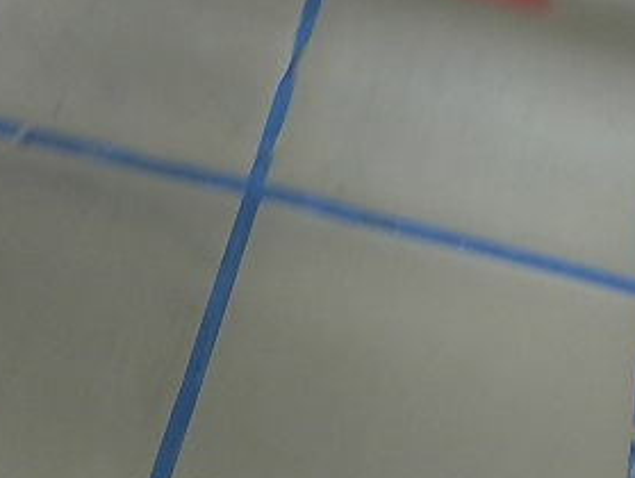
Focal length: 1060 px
How far is the point at x=96, y=5 from where the picture was taken, in cm?
65.0

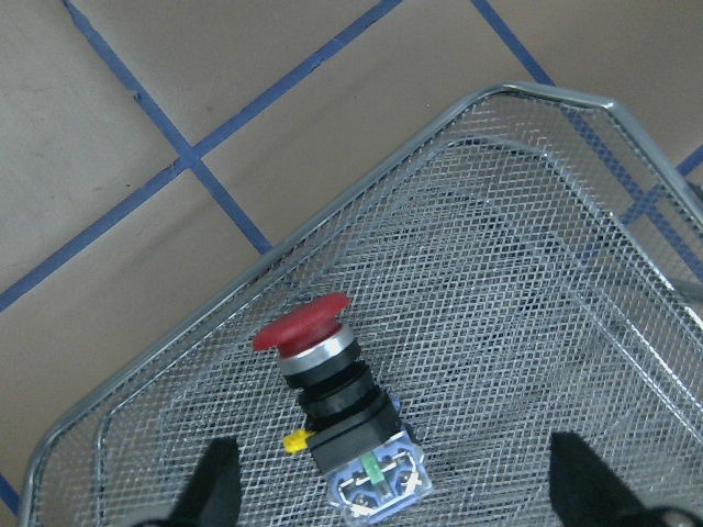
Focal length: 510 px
How far is the point at x=510, y=387 from where the picture was taken, in cm?
32.1

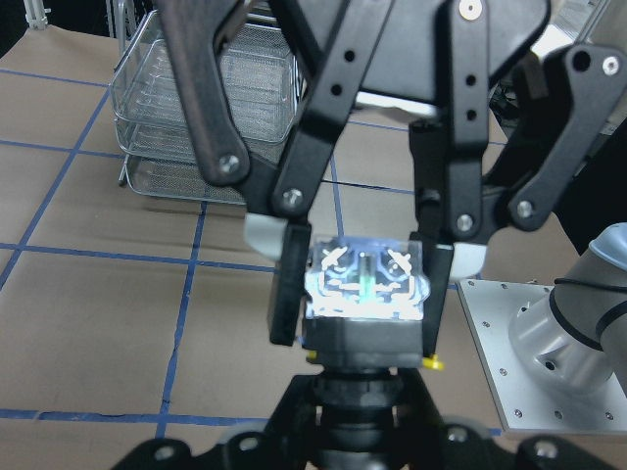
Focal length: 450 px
How far is the point at x=230, y=18 from where the picture was taken, in cm?
12.3

